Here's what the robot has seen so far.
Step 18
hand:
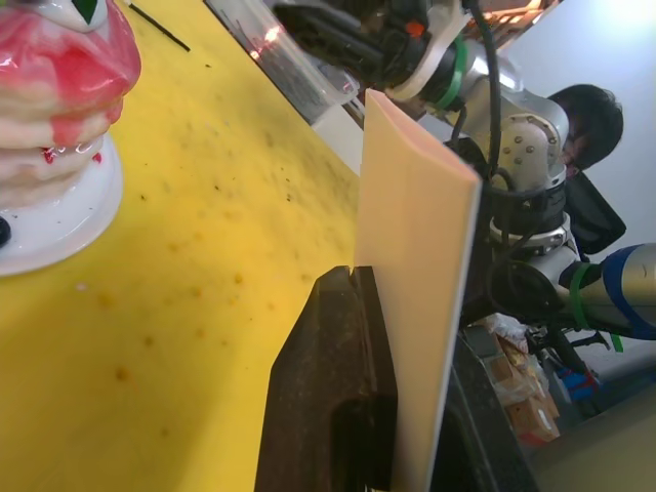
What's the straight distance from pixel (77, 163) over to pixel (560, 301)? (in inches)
14.6
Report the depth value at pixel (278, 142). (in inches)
12.3
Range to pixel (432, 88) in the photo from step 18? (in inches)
11.9
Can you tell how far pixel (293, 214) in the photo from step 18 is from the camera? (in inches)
10.8
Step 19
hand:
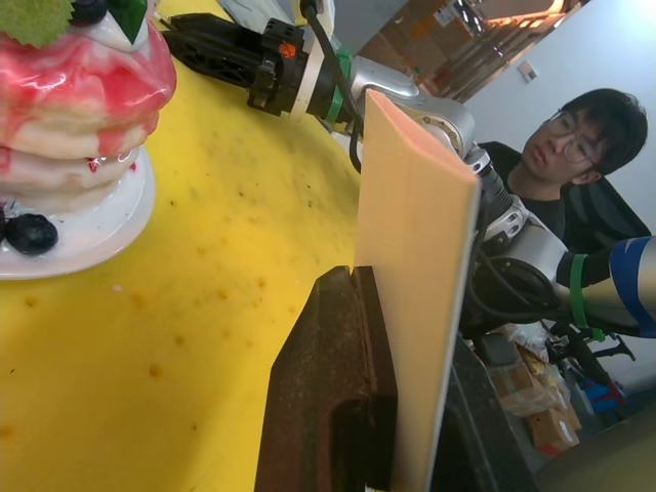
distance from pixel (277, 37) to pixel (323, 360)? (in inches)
10.3
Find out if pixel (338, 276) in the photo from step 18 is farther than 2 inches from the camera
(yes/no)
yes
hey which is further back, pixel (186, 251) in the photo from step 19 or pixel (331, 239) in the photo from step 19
pixel (331, 239) in the photo from step 19
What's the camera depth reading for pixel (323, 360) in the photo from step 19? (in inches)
2.4
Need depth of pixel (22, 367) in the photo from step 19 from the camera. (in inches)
4.2
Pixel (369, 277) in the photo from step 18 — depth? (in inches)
2.9
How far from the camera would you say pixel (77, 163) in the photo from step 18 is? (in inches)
5.0
